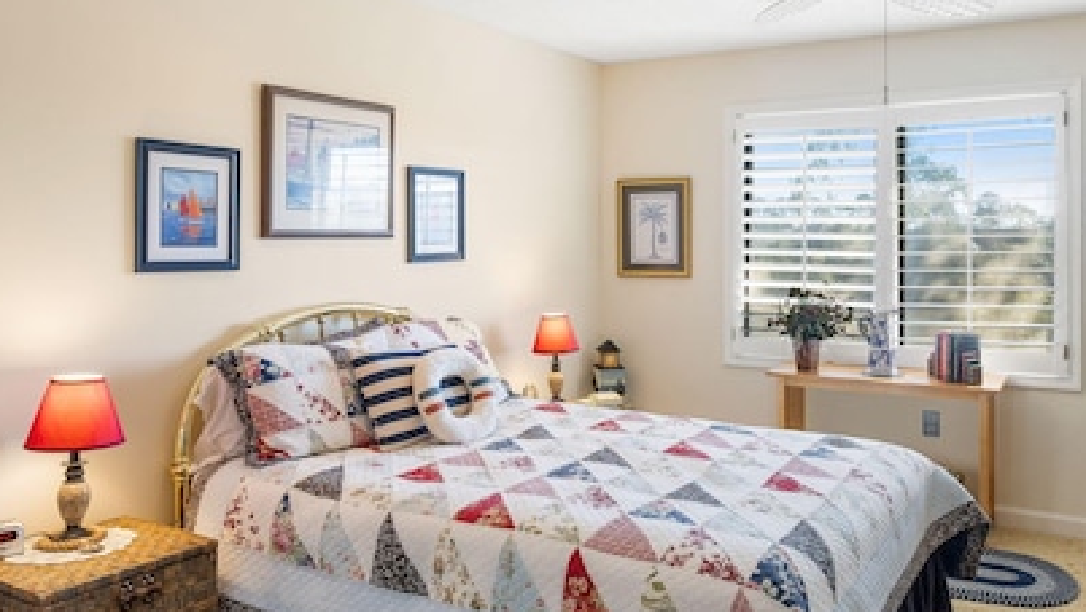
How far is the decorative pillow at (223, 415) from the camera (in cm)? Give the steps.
Endpoints: (212, 364), (212, 463)
Actual span ≈ 33.8 cm
Apparent span = 463 − 364 = 99 px
Focal length ≈ 900 px
Distance from the camera = focal length × actual span ÷ apparent span = 900 × 33.8 ÷ 99 = 307.3 cm
